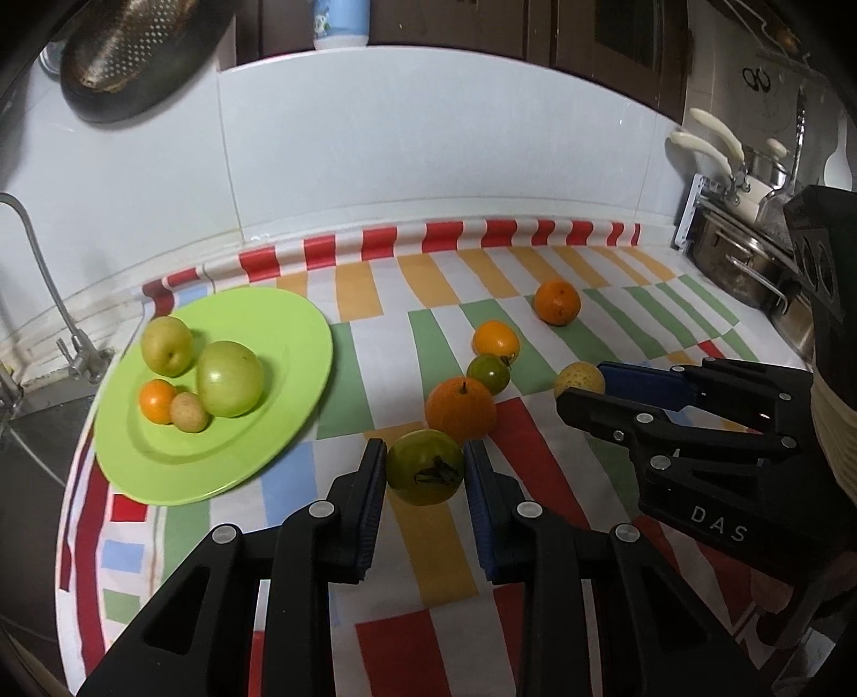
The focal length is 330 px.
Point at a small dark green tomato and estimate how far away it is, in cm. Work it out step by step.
Pixel: (488, 374)
Edge pixels: (473, 360), (507, 385)
Span in the image = sqrt((507 - 473)^2 + (385 - 360)^2) = 42 px
Real span: about 2.8 cm
Distance from the camera = focal length * real span / span in the image = 330 * 2.8 / 42 = 22.0 cm
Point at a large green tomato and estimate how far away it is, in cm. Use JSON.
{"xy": [231, 378], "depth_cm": 17.4}
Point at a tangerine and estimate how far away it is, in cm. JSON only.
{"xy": [496, 339], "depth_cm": 22.7}
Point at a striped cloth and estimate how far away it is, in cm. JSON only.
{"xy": [536, 343], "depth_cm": 26.1}
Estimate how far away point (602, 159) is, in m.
0.355
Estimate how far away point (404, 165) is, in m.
0.314
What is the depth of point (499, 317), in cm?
28.6
